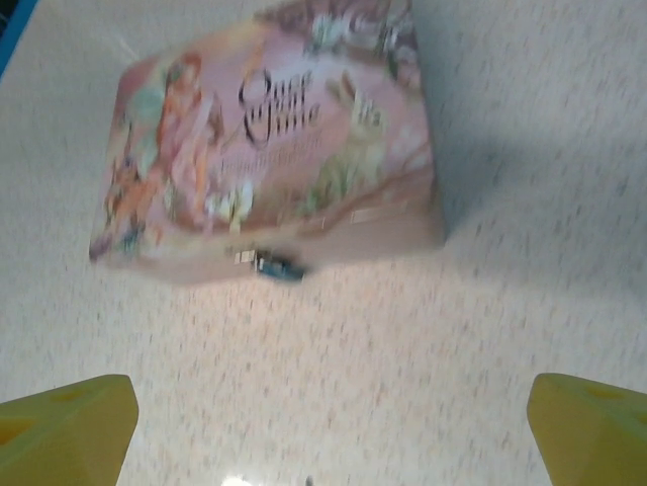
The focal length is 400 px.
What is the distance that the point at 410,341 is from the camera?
26.7 centimetres

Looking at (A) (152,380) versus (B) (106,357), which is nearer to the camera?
(A) (152,380)

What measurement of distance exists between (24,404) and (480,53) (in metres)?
0.350

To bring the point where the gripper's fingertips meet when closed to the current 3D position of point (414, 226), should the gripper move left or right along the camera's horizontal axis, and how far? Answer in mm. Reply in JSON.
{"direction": "right", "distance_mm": 51}

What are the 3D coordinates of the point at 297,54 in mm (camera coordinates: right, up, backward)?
(-18, 130, -265)

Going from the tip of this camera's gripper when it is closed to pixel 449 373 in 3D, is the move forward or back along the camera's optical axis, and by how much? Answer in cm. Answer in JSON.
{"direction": "forward", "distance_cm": 15.9}

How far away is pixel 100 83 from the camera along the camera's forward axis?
49.6cm

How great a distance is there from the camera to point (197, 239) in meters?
0.250

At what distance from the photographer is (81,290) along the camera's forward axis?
399 millimetres

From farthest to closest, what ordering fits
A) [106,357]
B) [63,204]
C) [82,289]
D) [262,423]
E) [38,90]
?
1. [38,90]
2. [63,204]
3. [82,289]
4. [106,357]
5. [262,423]

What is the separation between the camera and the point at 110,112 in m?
0.470

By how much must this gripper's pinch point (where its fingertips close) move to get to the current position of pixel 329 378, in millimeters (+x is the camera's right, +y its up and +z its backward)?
(1, -58, -187)

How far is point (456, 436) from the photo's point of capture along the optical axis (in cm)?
24.0

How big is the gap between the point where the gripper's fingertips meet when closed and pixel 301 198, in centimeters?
15.1

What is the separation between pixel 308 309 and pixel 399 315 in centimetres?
6.9

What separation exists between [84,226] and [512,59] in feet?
1.445

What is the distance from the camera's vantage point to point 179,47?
1.036ft

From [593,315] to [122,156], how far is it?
1.111ft

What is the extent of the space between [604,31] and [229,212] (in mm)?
292

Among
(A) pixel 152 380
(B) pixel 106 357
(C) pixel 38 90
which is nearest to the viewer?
(A) pixel 152 380

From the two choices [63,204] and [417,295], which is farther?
[63,204]

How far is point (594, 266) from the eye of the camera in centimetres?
24.0

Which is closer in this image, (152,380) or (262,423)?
(262,423)

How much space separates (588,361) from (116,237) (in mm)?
311

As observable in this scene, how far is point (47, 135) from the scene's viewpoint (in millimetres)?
507

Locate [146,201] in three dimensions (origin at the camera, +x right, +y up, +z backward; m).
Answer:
(-0.125, 0.032, -0.276)

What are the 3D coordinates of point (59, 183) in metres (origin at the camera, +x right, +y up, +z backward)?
(-0.317, 0.075, -0.466)
